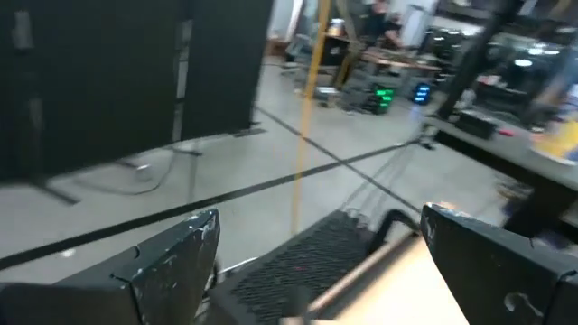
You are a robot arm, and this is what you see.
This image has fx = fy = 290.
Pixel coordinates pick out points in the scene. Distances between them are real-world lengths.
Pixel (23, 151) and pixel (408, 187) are 9 ft apart.
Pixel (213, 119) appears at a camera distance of 8 ft.
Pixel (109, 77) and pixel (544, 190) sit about 7 ft from each other.
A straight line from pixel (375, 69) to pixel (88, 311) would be 15 ft long.
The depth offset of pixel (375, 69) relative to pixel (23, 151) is 9 ft.
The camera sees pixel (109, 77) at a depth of 5 ft.
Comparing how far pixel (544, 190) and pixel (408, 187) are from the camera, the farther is pixel (408, 187).
